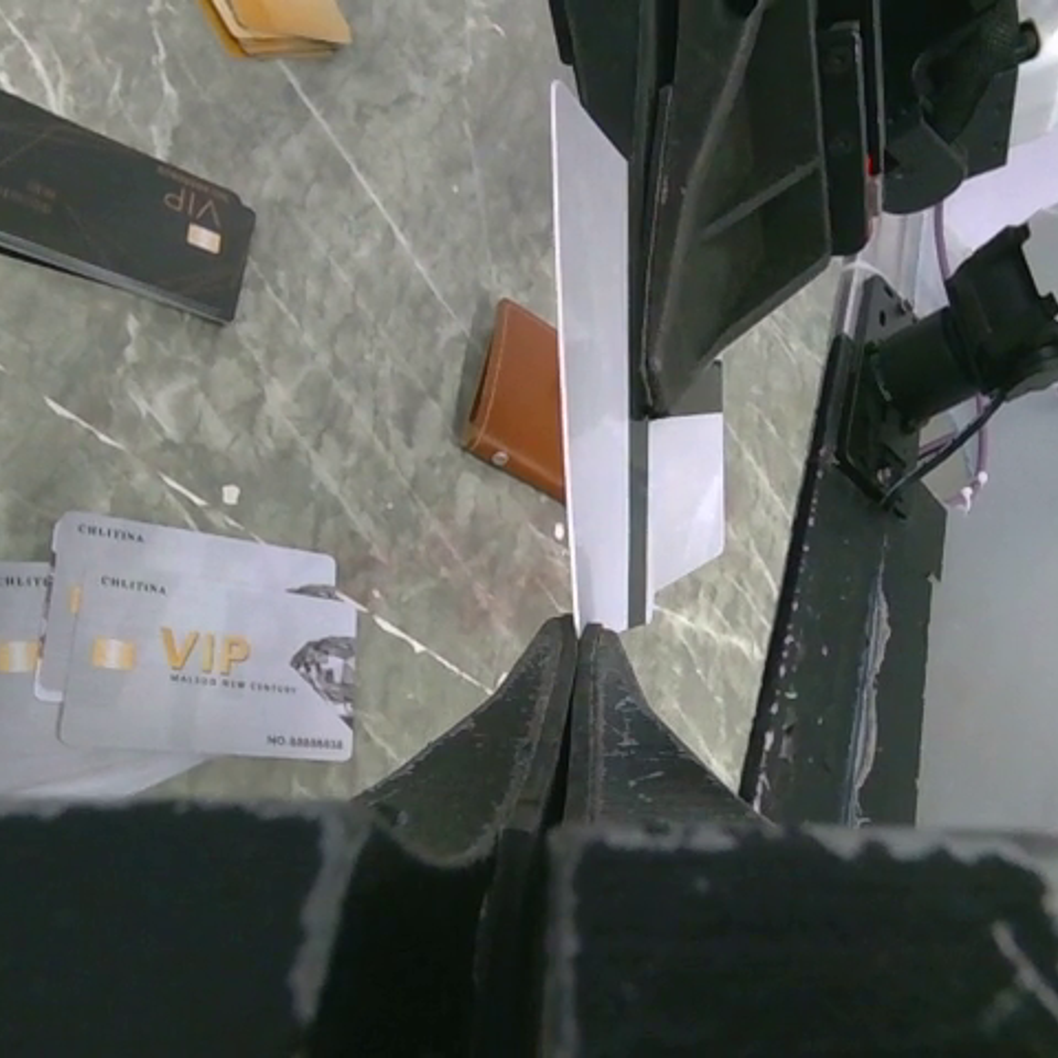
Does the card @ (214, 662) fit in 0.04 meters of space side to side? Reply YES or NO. NO
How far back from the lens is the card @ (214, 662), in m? 0.291
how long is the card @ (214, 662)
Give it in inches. 3.2
